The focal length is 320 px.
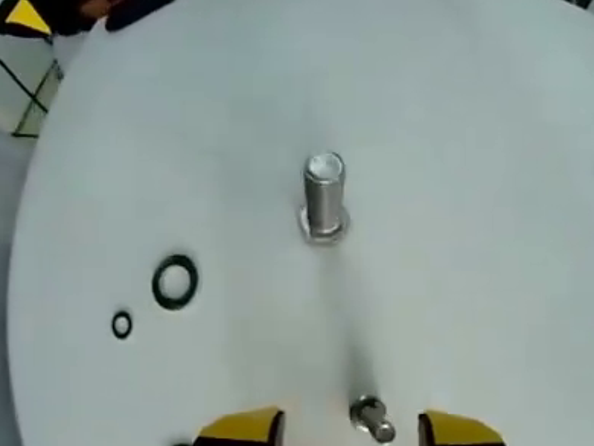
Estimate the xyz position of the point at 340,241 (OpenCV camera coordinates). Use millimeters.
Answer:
(27, 11, 200)

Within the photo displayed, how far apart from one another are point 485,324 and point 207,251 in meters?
0.185

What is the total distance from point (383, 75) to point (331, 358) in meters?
0.236

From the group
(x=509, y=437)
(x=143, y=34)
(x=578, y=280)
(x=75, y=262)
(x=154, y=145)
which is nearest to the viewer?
(x=509, y=437)

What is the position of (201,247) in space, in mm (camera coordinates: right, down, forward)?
(-63, 15, 207)

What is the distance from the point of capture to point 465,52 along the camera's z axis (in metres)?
0.277

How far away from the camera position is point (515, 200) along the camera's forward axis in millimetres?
204

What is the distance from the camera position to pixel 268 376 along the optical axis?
0.172 metres

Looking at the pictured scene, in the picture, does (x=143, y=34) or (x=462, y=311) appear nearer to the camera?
(x=462, y=311)

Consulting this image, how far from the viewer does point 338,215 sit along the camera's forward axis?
0.180m

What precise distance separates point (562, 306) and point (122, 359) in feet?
1.028

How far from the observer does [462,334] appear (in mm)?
170

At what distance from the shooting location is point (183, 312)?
0.191 m

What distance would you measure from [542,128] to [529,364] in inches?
8.58

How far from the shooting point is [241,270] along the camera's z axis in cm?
19.9

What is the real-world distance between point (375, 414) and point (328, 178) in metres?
0.117

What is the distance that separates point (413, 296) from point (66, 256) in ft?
0.875

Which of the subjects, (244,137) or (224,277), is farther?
(244,137)

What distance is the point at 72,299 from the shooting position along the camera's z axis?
20.2cm

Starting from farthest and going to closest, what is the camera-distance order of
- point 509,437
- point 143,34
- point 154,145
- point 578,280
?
point 143,34
point 154,145
point 578,280
point 509,437

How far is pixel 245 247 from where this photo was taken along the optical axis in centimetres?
20.4

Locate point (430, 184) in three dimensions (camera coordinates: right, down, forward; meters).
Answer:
(0.092, -0.029, 0.213)
